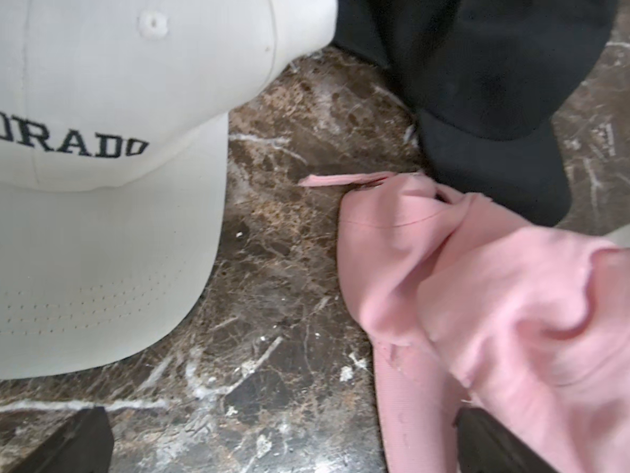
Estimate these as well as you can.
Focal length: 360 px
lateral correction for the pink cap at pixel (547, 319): Right: 11.6 centimetres.
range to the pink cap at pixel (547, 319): 15.4 centimetres.
